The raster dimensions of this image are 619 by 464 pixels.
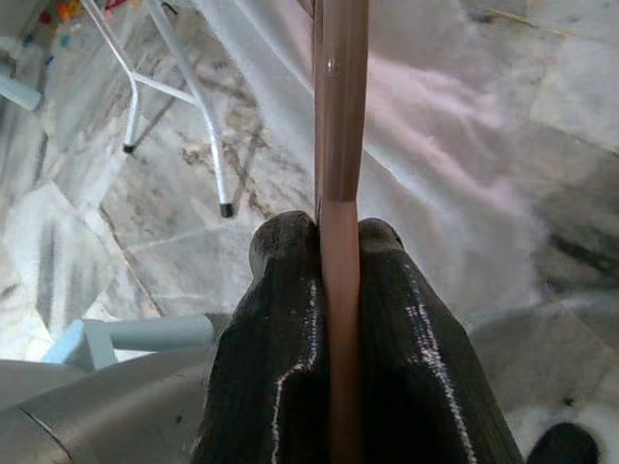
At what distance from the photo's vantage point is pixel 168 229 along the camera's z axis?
1.097 metres

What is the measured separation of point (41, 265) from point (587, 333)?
1481mm

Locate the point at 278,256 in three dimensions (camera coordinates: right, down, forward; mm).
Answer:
(-5, 4, 72)

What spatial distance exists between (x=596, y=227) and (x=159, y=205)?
96.1 cm

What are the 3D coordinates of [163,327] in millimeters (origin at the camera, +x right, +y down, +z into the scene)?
(-276, 181, 834)

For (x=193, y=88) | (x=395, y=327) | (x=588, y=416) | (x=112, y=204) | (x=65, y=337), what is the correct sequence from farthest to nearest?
(x=112, y=204) > (x=193, y=88) > (x=65, y=337) > (x=588, y=416) > (x=395, y=327)

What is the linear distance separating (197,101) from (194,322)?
45.9 cm

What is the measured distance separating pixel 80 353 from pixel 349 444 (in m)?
0.743

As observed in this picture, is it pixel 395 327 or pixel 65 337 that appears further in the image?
pixel 65 337

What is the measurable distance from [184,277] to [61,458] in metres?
0.802

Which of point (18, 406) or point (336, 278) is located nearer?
point (336, 278)

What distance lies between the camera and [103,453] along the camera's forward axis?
254 millimetres

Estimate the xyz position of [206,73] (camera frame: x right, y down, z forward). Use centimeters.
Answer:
(-27.7, -42.6, 117.4)

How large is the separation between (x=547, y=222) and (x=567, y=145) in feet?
0.412

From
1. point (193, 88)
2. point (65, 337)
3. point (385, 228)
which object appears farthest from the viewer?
point (193, 88)

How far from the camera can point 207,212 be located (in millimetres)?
1034

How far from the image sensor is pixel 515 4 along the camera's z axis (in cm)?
77.0

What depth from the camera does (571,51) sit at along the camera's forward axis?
2.272 ft

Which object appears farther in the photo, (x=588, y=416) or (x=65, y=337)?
(x=65, y=337)

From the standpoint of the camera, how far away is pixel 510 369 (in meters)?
0.623

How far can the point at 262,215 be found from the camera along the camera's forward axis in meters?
0.939

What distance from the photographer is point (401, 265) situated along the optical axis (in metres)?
0.070

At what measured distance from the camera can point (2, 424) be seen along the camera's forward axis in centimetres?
24.7
